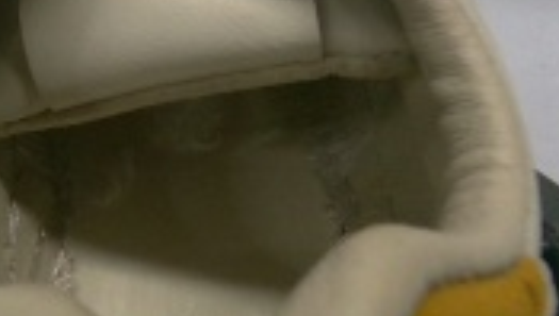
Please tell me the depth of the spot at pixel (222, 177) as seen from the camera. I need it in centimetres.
8.5 cm.
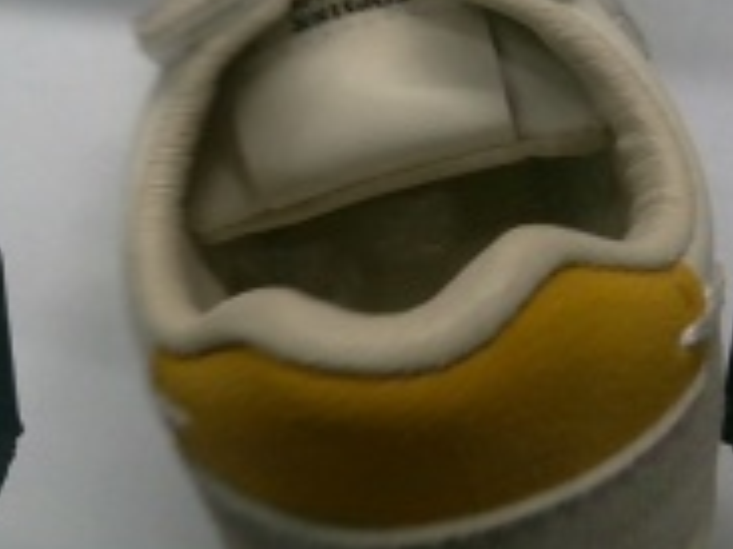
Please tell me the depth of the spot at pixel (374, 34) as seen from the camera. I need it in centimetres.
10.5 cm.
